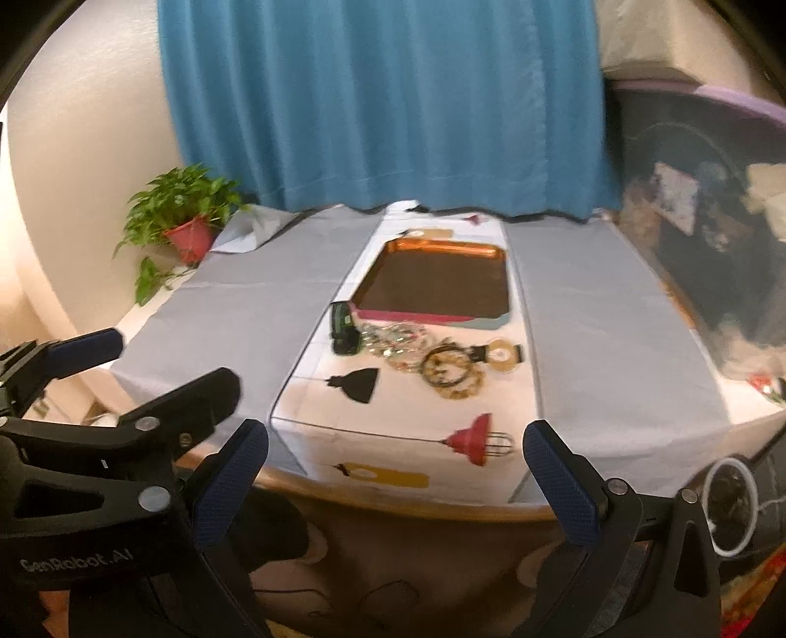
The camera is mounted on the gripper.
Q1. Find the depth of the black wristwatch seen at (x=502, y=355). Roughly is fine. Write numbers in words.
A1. thirty-eight centimetres

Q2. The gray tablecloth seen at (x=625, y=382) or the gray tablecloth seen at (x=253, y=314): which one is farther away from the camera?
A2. the gray tablecloth seen at (x=253, y=314)

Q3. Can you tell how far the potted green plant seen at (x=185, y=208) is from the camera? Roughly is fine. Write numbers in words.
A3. sixty-four centimetres

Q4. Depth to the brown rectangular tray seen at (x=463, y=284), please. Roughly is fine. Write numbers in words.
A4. fifty-two centimetres

